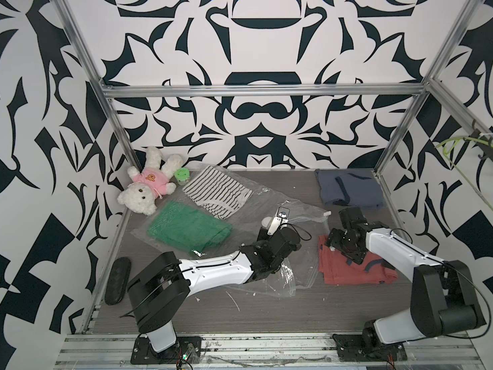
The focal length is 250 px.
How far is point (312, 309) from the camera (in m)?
0.833
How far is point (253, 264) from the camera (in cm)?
60.1
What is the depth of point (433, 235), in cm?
92.1
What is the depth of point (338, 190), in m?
1.135
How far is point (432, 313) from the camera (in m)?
0.442
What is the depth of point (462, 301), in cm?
45.2
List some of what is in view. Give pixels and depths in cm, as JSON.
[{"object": "blue tank top", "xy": [341, 186], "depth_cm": 114.7}, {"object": "clear plastic vacuum bag", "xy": [219, 212], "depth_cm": 105.2}, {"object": "striped white black garment", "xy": [223, 196], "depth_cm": 111.6}]
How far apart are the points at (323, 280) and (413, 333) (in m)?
0.368
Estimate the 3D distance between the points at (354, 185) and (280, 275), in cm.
59.9
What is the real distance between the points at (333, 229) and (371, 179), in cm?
45.6
